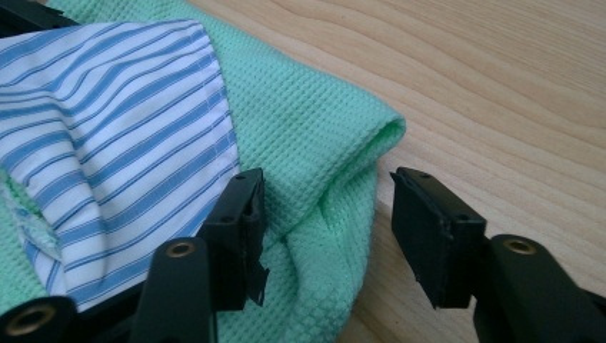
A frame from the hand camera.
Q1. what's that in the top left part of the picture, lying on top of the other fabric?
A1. it's a piece of white fabric with blue stripes.

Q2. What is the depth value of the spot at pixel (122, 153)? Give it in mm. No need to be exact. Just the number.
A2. 100

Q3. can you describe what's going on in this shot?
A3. a mint green textured cloth is bunched up on a light wood surface, with a blue and white striped piece of fabric on it. black gripper fingers reach in from the bottom, with one over the fabric and the other over the bare wood.

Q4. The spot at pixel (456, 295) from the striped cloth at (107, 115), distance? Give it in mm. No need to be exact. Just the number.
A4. 116

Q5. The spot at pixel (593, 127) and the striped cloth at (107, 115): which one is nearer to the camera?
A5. striped cloth at (107, 115)

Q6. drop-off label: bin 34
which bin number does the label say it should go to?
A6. the label says bin 34.

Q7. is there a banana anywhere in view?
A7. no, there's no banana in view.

